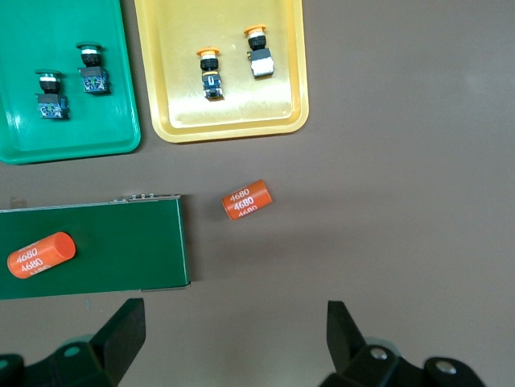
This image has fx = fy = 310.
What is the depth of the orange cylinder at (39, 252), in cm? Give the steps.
Real span: about 4.6 cm
Endpoints: (35, 242), (47, 268)
Span in the image = sqrt((47 - 35)^2 + (268 - 242)^2) = 29 px
Distance = focal length * real span / span in the image = 310 * 4.6 / 29 = 49.2 cm
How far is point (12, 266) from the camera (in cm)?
48.7
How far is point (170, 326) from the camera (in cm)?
61.2
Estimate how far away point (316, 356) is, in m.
0.633
